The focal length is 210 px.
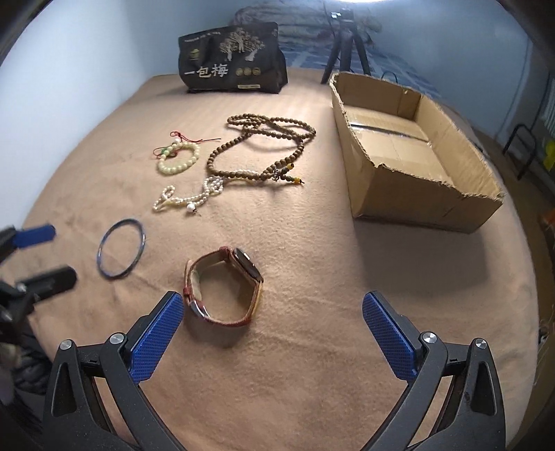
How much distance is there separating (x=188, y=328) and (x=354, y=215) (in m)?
0.164

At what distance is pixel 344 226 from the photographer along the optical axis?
18.0cm

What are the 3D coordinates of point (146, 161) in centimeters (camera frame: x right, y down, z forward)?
(-18.0, -9.9, 25.3)

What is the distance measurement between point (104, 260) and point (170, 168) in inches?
5.34

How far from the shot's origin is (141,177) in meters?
0.235

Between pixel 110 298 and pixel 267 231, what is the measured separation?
6.52 inches

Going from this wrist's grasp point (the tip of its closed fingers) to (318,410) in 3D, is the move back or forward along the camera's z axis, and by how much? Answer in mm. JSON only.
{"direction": "back", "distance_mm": 24}

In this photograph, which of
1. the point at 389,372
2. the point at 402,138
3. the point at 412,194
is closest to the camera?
the point at 389,372

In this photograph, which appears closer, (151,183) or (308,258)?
(308,258)

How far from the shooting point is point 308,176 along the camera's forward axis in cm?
21.4

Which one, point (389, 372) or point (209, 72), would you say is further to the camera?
point (209, 72)

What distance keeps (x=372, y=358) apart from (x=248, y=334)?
92mm

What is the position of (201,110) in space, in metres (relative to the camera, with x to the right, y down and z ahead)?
(-0.129, -0.216, 0.324)

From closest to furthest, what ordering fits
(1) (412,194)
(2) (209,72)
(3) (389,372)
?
(3) (389,372) < (1) (412,194) < (2) (209,72)

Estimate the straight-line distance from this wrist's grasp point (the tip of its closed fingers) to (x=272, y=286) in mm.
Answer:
28

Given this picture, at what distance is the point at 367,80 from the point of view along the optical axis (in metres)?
0.262

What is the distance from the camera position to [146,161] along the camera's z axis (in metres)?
0.253

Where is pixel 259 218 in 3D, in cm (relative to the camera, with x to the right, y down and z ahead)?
(-1.2, -1.1, 18.9)

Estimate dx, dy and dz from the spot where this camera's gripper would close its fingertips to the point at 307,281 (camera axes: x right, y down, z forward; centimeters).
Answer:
(2.5, 0.1, 2.8)

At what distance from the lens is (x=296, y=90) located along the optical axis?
356 millimetres

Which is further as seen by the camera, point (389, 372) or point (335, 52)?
point (335, 52)

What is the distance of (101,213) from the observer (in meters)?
0.209

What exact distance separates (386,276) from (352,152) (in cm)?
10.5

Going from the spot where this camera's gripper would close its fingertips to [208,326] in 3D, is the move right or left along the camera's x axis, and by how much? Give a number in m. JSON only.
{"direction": "left", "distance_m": 0.049}

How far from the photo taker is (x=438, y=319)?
0.128 meters

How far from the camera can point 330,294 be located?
0.150 meters

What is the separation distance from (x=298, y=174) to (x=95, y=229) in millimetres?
254
